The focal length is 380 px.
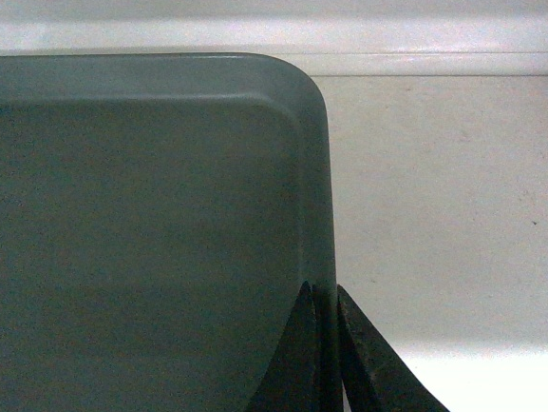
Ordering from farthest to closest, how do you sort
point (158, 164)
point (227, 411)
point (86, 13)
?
point (86, 13)
point (158, 164)
point (227, 411)

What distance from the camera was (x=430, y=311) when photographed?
18.9 cm

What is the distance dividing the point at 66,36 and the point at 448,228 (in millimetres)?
296

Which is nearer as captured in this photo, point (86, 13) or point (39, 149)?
point (39, 149)

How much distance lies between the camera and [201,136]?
5.88 inches

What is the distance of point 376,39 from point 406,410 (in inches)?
10.63

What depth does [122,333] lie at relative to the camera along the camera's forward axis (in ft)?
0.351

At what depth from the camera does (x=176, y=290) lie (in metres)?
0.114

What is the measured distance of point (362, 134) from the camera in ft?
0.864

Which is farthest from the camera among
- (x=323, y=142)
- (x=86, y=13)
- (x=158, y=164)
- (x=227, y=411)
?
(x=86, y=13)

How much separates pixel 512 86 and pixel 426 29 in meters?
0.082

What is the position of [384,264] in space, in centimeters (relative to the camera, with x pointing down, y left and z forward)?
(3.2, -6.0, 20.5)

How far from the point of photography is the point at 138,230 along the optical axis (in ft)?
0.415

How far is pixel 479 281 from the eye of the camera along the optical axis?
197mm

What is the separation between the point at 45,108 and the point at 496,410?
23.6 centimetres

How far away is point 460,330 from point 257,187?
12.7cm

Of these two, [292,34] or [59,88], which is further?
[292,34]

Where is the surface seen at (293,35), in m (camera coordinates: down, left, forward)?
(-0.124, -0.015, 0.275)

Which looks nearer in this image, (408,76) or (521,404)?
(521,404)

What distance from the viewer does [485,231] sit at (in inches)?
8.43

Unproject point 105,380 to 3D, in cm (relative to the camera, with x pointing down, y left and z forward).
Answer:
(4.6, 4.4, 10.0)

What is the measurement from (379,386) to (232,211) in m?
0.078

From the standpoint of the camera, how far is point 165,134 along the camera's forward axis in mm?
151
